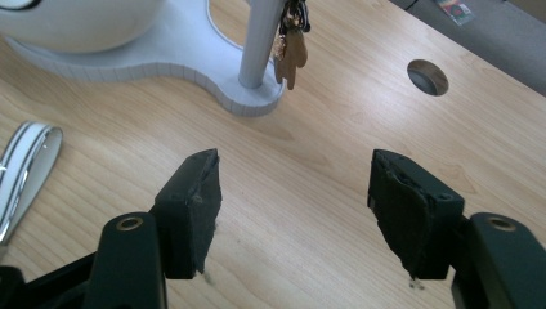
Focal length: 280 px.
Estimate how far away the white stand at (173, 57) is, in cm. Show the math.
True size ≈ 18.1 cm
Opposite edges: (25, 57), (268, 57)
Size in the image = 268 − 25 = 243 px
Depth = focal length × true size ÷ size in the image = 280 × 18.1 ÷ 243 = 20.9 cm
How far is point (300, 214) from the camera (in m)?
0.204
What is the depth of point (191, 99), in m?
0.224
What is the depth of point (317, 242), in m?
0.198
